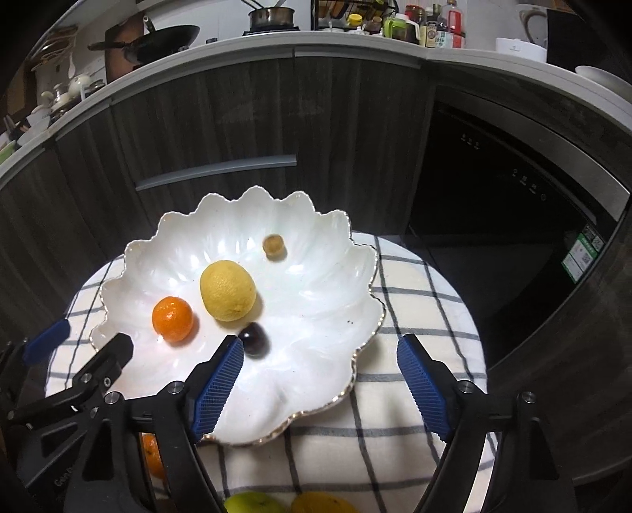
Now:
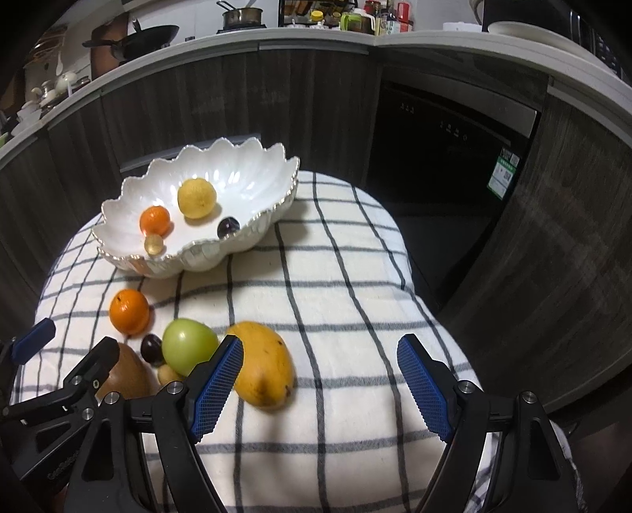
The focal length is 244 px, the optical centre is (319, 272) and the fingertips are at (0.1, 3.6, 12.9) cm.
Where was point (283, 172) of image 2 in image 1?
[350, 257]
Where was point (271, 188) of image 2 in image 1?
[334, 280]
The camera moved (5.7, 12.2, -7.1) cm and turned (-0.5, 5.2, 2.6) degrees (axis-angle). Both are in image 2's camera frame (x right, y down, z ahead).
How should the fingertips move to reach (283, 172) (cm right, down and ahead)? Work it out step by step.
Match in image 1: (350, 257)
Lens distortion: too large to triangulate
Depth by eye: about 30.8 cm
Right of the camera: about -4.9 cm
Down from the camera: about -13.5 cm
From the fingertips = (right, down, depth) - fingertips = (-4.9, -13.5, 30.8) - (0.1, 3.6, 12.9) = (-5.0, -17.1, 17.9) cm
Between the fingers? no
